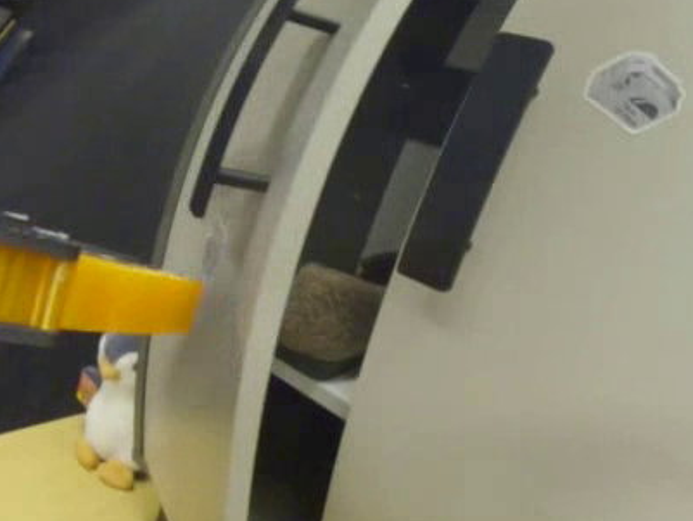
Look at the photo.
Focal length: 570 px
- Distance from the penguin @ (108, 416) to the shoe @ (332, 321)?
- about 41.7 cm
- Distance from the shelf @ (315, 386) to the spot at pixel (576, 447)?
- about 21.0 cm
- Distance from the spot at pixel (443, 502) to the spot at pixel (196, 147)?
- about 36.7 cm
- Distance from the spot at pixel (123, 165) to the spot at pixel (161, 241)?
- about 66.3 cm
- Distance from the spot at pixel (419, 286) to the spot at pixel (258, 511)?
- about 35.1 cm
